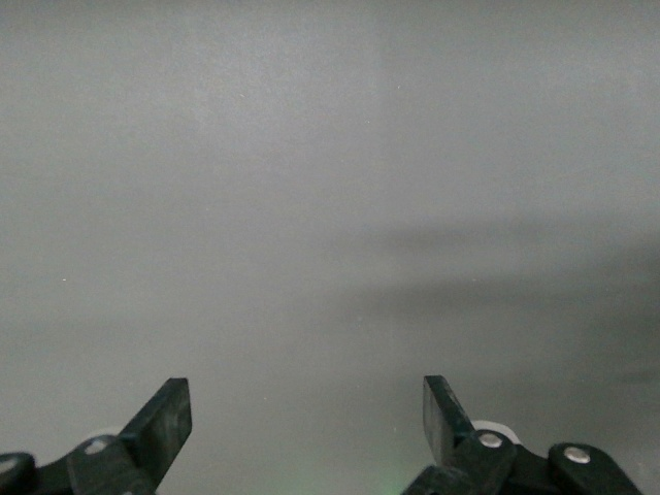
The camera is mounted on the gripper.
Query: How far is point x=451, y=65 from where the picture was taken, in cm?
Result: 45.3 centimetres.
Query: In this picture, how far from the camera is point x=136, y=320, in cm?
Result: 54.0 centimetres.
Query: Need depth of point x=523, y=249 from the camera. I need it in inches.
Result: 19.9 inches.
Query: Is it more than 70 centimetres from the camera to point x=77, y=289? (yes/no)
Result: No.
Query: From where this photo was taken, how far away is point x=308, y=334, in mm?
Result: 540 millimetres.
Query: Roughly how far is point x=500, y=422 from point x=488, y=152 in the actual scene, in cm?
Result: 37.9 centimetres.
